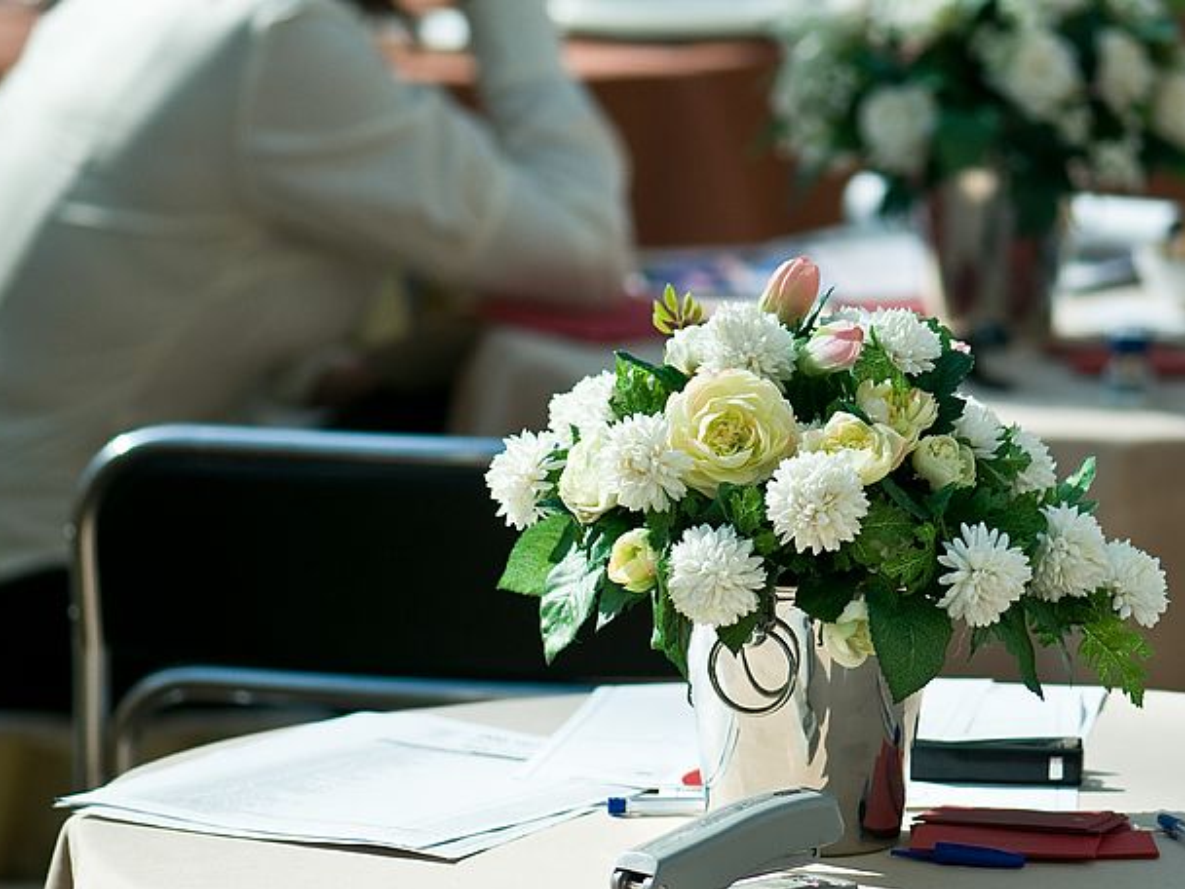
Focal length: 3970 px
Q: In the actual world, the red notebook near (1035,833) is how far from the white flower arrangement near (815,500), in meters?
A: 0.26
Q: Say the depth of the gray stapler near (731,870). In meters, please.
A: 2.06
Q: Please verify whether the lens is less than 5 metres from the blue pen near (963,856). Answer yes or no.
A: Yes.
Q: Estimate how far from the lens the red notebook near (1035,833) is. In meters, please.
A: 2.20
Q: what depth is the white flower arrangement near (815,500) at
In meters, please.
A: 2.05
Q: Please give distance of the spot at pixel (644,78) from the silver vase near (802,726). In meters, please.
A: 3.29
